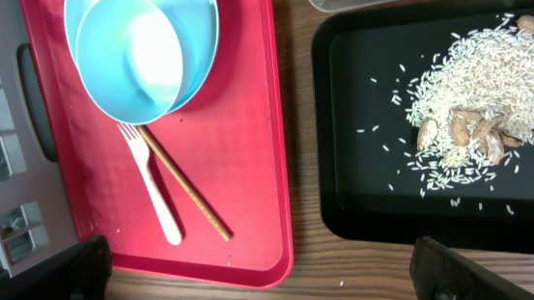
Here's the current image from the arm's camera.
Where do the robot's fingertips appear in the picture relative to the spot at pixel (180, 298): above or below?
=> above
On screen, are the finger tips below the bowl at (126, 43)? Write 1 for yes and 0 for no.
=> 1
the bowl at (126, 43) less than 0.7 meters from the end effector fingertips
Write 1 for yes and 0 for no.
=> 1
